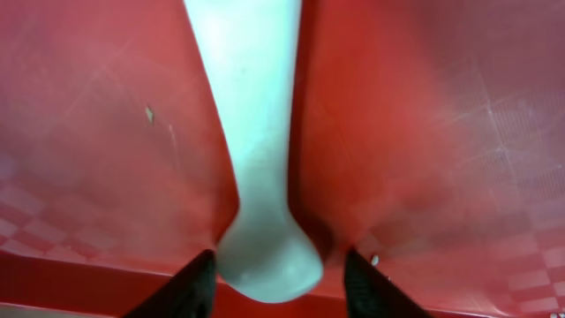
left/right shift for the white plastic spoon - 0.005 m left
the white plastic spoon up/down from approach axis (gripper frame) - 0.071 m up
